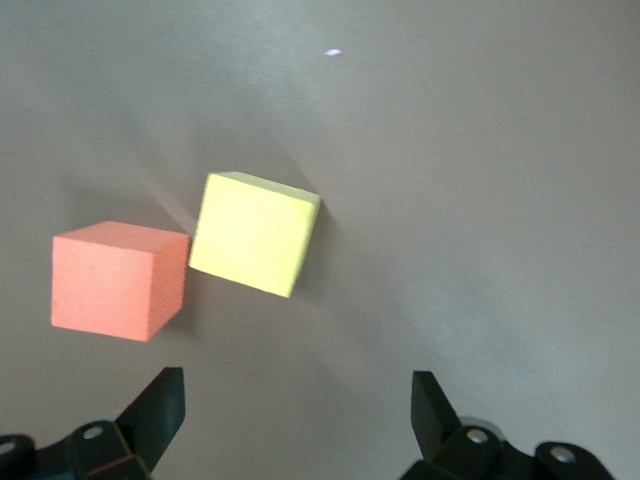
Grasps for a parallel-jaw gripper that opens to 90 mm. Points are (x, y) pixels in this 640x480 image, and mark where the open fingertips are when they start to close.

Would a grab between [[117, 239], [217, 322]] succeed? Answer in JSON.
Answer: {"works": false, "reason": "finger_hits_object"}

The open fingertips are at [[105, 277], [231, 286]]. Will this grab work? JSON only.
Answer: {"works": false, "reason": "finger_hits_object"}

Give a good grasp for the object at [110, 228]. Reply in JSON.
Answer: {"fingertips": [[76, 223], [184, 287]]}

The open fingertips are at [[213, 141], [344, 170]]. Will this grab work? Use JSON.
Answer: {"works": false, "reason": "slips"}

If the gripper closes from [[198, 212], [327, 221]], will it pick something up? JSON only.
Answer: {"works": true}

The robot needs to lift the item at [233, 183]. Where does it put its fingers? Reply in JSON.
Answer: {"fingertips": [[197, 209], [321, 246]]}

